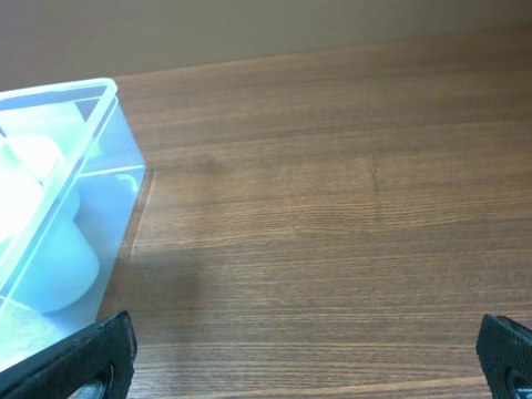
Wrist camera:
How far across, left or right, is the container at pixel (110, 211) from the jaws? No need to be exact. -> left: 18 cm
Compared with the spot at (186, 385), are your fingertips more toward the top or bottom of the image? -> top
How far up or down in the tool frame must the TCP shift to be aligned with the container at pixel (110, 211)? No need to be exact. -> down: 7 cm
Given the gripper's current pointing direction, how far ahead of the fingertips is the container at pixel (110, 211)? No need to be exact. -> 20 cm
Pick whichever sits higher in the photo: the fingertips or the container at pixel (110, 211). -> the container at pixel (110, 211)
